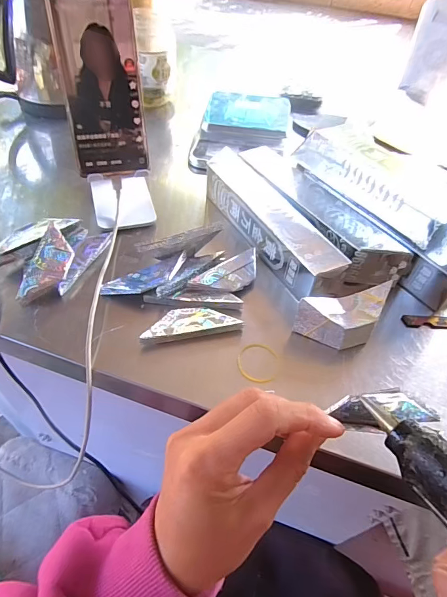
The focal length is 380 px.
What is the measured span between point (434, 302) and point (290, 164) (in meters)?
0.22

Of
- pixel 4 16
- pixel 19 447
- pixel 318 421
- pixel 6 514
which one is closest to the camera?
pixel 318 421

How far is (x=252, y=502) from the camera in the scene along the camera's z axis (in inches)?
7.60

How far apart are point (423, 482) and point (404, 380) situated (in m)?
0.17

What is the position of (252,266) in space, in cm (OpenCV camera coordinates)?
(2.8, -3.1, 37.6)

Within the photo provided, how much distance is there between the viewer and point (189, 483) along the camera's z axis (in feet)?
0.60

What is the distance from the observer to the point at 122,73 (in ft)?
1.22

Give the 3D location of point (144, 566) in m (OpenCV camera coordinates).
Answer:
(-0.044, 0.148, 0.199)

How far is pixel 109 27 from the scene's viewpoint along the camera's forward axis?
355 millimetres

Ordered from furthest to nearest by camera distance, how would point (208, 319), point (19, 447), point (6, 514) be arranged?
point (19, 447)
point (6, 514)
point (208, 319)

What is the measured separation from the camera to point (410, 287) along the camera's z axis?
379 mm

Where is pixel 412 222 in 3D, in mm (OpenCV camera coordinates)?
(185, -73, 382)

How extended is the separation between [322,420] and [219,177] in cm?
30.5

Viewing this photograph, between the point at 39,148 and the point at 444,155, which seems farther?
the point at 39,148

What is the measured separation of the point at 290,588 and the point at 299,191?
52.5 cm

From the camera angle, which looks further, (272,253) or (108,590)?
(272,253)

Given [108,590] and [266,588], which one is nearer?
[108,590]

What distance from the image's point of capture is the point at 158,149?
2.125 feet

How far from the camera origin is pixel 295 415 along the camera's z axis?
0.19m

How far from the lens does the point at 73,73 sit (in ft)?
1.18

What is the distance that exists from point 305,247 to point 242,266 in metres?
0.06

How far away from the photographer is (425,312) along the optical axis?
37.6 centimetres

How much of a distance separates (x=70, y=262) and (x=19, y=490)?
0.46 meters
